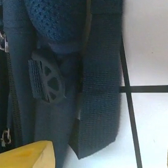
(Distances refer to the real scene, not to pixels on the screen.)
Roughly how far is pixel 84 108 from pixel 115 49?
4.1 centimetres

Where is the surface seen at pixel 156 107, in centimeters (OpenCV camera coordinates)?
(4.0, 1.3, 13.0)

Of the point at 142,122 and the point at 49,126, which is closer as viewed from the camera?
the point at 142,122

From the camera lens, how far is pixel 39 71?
147mm

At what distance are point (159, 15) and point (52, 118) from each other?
0.303 feet

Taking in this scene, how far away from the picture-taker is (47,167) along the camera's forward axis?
0.090m

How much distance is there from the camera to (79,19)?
0.458 feet

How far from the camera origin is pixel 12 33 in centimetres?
15.2

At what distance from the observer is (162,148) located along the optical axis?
0.438ft

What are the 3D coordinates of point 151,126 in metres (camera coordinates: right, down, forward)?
(0.038, 0.024, 0.136)

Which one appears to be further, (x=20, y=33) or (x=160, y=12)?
(x=20, y=33)

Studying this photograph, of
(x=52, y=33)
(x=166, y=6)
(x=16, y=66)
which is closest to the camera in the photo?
(x=166, y=6)

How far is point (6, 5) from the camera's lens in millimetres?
149

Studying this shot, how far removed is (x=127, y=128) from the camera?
15.0 cm

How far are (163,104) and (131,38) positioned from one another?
40 millimetres

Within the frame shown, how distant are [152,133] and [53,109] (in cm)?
6.3

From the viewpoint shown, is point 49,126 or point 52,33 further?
point 49,126

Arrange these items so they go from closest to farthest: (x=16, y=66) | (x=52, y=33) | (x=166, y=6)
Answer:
1. (x=166, y=6)
2. (x=52, y=33)
3. (x=16, y=66)

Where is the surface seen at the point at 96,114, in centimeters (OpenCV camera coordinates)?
(0.8, 1.8, 14.9)

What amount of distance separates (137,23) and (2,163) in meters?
0.094

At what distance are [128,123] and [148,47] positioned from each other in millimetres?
49

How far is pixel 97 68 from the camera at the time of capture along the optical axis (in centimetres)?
14.5

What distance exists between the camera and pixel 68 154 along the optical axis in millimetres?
204
